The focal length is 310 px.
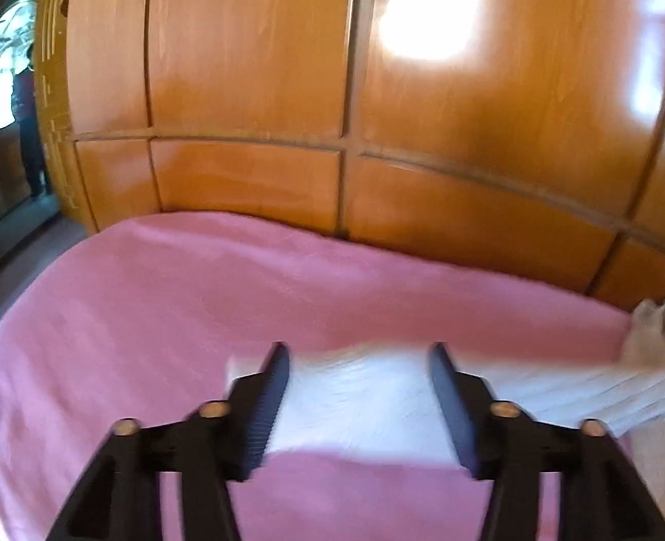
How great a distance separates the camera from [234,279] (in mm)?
343

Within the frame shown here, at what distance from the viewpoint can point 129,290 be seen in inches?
12.76

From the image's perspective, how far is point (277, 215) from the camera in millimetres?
509

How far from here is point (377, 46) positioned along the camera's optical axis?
315 mm

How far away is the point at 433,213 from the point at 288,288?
0.232 m

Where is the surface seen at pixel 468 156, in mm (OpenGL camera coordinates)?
(172, 149, -360)

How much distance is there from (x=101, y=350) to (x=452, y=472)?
1.143ft

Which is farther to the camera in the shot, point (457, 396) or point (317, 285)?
point (317, 285)

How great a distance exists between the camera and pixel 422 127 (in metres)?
0.361

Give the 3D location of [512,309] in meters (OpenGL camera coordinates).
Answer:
(0.192, -0.041, -0.298)

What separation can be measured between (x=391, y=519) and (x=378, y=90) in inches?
17.37

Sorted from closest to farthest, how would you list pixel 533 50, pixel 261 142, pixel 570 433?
pixel 570 433 < pixel 533 50 < pixel 261 142

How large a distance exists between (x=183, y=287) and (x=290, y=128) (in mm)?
257

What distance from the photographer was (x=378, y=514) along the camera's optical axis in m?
0.169

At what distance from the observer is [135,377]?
0.245 meters

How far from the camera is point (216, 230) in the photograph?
409 mm

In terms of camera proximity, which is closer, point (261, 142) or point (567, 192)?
point (567, 192)

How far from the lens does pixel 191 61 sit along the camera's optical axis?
1.269 feet

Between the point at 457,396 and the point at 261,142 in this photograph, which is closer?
the point at 457,396

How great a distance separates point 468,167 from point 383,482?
0.369m

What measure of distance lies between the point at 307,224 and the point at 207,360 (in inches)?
11.31

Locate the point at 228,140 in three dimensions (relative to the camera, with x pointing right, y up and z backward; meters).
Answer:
(-0.170, 0.206, -0.455)

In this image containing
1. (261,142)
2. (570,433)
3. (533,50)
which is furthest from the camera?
(261,142)
